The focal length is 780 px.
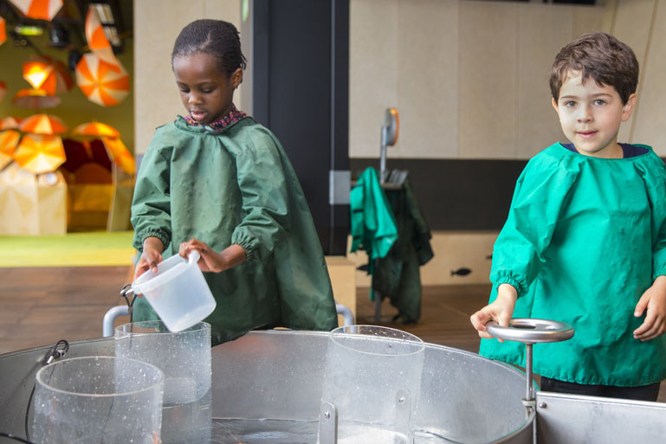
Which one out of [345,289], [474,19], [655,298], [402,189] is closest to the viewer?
[655,298]

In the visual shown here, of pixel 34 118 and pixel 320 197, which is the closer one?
pixel 320 197

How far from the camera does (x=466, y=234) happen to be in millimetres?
6746

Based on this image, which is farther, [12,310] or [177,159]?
[12,310]

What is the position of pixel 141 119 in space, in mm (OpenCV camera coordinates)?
(-1583, -855, 6534)

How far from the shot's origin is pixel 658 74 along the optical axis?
6.18 m

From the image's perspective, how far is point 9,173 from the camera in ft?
36.0

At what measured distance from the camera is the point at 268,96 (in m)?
3.81

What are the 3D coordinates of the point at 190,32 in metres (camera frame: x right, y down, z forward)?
(-0.23, -0.31, 1.28)

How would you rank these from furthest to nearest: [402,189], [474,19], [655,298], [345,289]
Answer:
1. [474,19]
2. [402,189]
3. [345,289]
4. [655,298]

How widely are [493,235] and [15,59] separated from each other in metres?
10.6

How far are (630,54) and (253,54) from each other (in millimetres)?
2794

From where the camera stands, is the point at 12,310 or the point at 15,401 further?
the point at 12,310

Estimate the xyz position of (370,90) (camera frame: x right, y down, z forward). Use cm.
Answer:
(33, -116, 686)

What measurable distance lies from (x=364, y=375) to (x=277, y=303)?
51 centimetres

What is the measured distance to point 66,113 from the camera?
14414 millimetres

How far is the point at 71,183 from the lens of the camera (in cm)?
1312

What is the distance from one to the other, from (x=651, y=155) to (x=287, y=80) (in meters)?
2.73

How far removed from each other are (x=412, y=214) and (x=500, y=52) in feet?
10.3

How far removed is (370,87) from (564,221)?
5.78 m

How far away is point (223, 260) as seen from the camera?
3.67 feet

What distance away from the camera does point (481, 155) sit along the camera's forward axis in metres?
7.11

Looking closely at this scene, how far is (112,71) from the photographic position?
10.1 m
